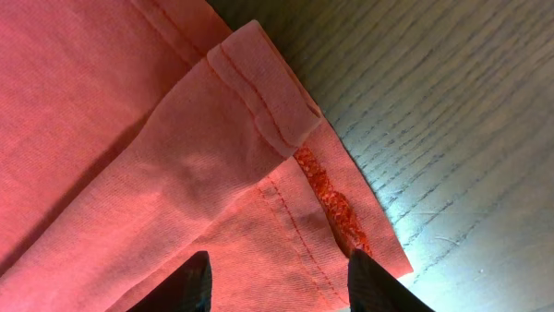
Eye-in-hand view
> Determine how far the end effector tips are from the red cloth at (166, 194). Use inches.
about 2.0 inches
